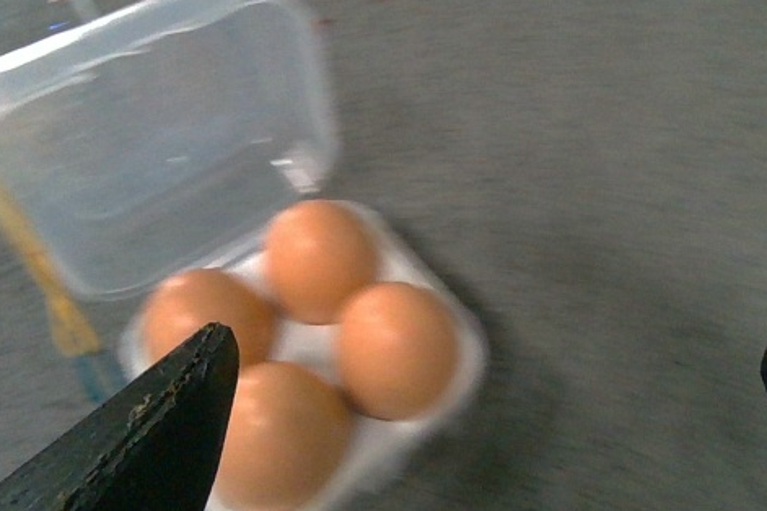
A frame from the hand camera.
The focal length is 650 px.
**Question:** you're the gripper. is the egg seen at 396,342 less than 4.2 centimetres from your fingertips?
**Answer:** nope

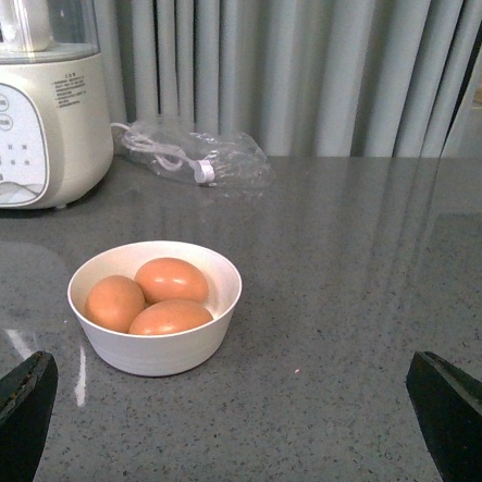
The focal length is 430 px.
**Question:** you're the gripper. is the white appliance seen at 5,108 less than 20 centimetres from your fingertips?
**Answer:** nope

